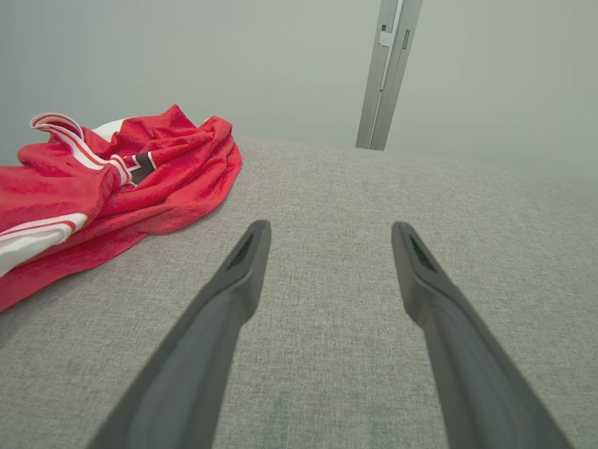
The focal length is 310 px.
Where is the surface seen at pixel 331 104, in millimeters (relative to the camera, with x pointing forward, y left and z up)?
(666, -73, 269)

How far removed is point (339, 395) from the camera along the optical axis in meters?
0.16

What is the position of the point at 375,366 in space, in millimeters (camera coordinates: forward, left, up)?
(173, -44, -81)

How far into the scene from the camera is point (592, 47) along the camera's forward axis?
54.4 cm

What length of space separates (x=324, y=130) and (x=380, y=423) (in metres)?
0.64

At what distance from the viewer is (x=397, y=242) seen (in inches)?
3.80

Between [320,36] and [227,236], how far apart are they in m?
0.52

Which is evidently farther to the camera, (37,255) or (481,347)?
(37,255)

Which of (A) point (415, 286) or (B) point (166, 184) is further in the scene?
(B) point (166, 184)

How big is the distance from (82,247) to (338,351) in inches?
7.23

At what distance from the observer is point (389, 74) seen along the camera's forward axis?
62.0 centimetres

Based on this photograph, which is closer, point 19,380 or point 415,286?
point 415,286

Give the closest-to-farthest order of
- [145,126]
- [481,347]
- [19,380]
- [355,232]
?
[481,347]
[19,380]
[355,232]
[145,126]

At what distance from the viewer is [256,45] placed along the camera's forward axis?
60.7 cm

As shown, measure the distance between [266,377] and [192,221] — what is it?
13.8cm

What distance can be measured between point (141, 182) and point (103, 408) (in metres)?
0.18

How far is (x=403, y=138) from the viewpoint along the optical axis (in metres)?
0.70

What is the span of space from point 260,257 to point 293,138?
0.66m

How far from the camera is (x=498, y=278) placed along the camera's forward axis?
22.4 cm

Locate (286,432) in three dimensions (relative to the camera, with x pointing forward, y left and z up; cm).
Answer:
(14.9, 0.6, -10.1)

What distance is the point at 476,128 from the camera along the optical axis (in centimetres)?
66.8

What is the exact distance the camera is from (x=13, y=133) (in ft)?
2.48

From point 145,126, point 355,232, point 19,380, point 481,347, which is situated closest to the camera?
point 481,347
